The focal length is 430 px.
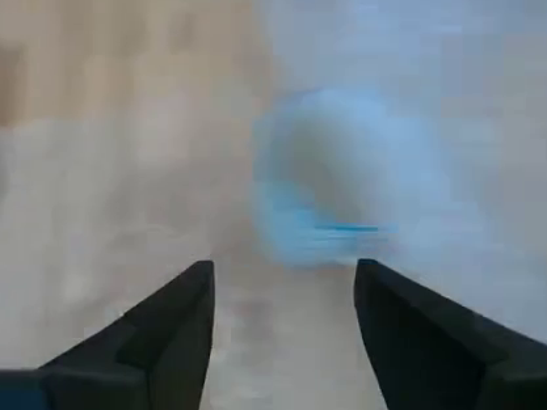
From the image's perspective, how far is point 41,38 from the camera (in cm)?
32.9

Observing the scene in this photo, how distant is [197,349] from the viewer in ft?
0.263

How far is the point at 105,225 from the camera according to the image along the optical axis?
0.905 feet

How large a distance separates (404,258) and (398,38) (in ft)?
0.733

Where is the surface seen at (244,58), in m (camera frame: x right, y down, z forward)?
(-0.025, -0.126, 0.363)

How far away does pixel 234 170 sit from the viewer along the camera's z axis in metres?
0.315

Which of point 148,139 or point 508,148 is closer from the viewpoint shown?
point 148,139

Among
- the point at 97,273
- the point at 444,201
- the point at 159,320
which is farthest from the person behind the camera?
the point at 444,201

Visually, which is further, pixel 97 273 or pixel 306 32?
pixel 306 32

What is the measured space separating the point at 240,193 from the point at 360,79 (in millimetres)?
161

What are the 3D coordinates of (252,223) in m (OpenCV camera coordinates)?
(-0.015, 0.013, 0.301)

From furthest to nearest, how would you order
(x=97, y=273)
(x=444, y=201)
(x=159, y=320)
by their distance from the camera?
(x=444, y=201), (x=97, y=273), (x=159, y=320)

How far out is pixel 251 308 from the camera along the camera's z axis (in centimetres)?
27.5

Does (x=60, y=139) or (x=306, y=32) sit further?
(x=306, y=32)

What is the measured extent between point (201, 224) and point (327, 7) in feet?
0.847

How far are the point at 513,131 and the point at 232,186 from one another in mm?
268

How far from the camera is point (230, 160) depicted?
31.8 cm

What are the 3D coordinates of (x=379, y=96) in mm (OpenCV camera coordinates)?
(92, -95, 378)

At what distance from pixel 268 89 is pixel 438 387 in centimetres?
31.2

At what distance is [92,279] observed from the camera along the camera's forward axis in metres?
0.260

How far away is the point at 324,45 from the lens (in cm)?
39.0

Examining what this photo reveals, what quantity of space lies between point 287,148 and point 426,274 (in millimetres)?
139

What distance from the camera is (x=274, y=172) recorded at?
0.322m
